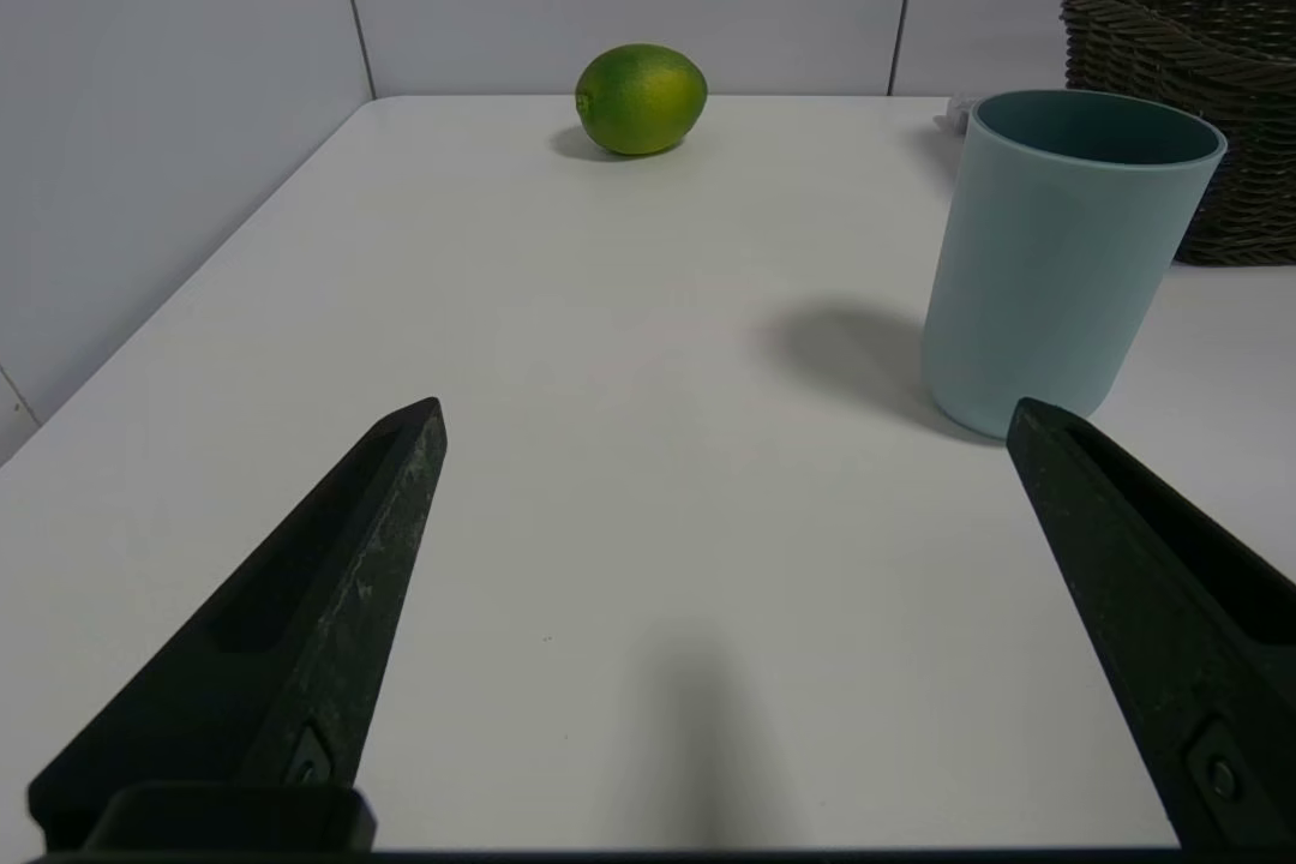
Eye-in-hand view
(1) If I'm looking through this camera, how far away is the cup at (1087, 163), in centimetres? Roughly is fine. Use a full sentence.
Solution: The cup at (1087, 163) appears at a camera distance of 21cm.
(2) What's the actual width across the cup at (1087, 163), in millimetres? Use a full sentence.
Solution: A grasp on the cup at (1087, 163) requires a jaw opening of about 68mm.
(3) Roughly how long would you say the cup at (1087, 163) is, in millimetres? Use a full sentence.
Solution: From one end to the other, the cup at (1087, 163) is roughly 119mm.
